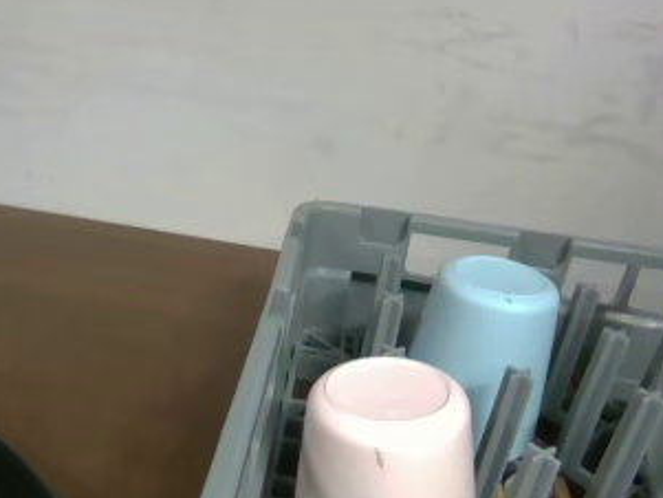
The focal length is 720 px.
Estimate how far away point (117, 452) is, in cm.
38.3
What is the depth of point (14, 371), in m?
0.443
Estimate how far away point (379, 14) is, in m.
0.532
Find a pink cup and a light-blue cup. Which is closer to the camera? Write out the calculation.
Pink cup: pixel (388, 439), depth ≈ 23.6 cm
Light-blue cup: pixel (485, 331), depth ≈ 32.8 cm
Compare the depths: 23.6 < 32.8
Closer: pink cup
